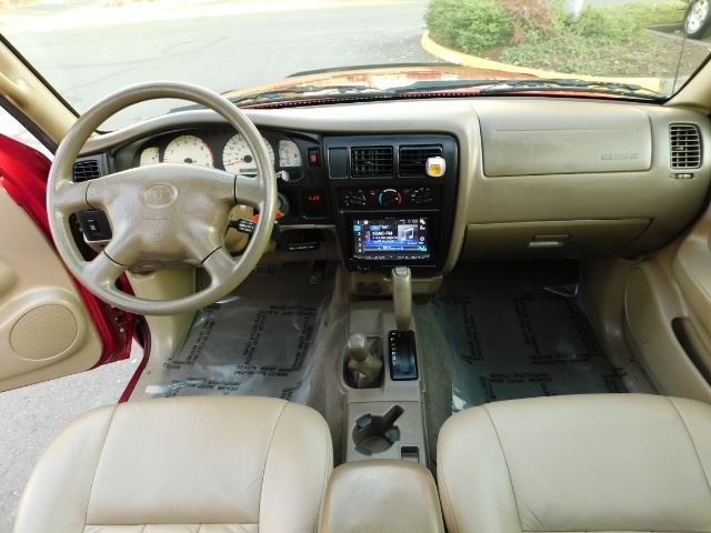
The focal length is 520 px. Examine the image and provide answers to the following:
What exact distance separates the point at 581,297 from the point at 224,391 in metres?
1.62

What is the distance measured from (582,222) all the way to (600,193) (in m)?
0.14

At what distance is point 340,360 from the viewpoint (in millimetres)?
1981

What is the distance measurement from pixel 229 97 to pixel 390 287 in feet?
2.93

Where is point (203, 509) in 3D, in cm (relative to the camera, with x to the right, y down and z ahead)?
(-33, 53, 114)

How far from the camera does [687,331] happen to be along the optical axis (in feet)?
5.60

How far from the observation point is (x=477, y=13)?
1641 millimetres

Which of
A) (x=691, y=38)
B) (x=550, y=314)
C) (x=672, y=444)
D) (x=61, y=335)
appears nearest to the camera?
(x=672, y=444)

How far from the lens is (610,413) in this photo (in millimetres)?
1224

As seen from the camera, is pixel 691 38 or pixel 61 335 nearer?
pixel 691 38

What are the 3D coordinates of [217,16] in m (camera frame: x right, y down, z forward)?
(-0.53, -0.95, 1.99)

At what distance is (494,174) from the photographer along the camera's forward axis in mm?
1603

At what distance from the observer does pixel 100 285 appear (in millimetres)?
1229

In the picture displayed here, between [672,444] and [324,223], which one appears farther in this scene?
[324,223]

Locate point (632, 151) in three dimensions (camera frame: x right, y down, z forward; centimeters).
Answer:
(83, -35, 158)

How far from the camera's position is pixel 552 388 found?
2.04 metres

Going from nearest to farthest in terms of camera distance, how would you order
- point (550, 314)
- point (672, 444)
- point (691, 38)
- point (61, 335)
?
point (672, 444) < point (691, 38) < point (61, 335) < point (550, 314)

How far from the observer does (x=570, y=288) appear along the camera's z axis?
244 cm

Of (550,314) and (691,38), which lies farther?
(550,314)

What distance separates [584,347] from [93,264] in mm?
1868

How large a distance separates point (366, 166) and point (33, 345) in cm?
134

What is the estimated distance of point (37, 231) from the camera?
1.72 meters

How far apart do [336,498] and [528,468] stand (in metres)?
0.48
